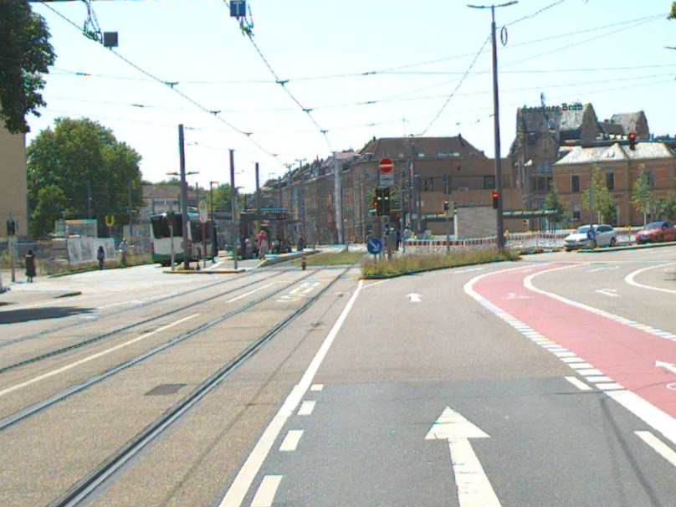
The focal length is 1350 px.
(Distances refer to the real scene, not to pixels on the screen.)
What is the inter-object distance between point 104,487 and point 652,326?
45.8 feet

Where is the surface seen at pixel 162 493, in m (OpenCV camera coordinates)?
(-1.03, 1.37, 8.32)

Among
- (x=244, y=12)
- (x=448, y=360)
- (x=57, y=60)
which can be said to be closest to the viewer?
(x=448, y=360)

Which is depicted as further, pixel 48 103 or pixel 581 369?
pixel 48 103

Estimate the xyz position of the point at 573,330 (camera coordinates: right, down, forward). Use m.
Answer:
(3.69, 1.15, 21.00)

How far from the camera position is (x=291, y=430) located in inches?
424

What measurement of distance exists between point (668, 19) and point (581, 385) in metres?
48.9

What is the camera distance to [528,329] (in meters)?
21.4

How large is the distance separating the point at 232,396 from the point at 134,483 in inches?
182

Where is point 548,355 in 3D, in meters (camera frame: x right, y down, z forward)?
(2.58, 1.20, 16.46)

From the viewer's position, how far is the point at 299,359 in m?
17.2

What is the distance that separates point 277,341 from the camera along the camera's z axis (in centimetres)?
2063

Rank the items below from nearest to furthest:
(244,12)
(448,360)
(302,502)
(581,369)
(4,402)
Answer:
(302,502) → (4,402) → (581,369) → (448,360) → (244,12)

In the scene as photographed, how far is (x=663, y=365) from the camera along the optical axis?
48.5 feet

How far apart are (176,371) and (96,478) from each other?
694 cm

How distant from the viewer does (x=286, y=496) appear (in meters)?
8.14

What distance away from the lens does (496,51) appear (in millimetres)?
66479

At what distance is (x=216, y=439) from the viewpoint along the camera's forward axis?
10450 millimetres

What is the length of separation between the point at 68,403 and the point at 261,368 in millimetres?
3181

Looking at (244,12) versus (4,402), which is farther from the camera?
(244,12)

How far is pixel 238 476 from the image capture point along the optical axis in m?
8.87

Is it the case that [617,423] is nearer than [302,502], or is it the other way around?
[302,502]

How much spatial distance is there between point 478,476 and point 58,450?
11.7 ft
